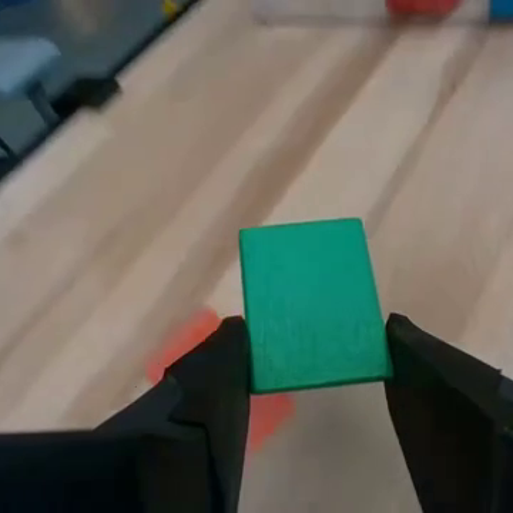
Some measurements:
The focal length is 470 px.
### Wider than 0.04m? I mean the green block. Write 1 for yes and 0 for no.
0

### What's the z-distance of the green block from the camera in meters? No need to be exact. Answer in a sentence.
The green block sits 0.10m from the camera.

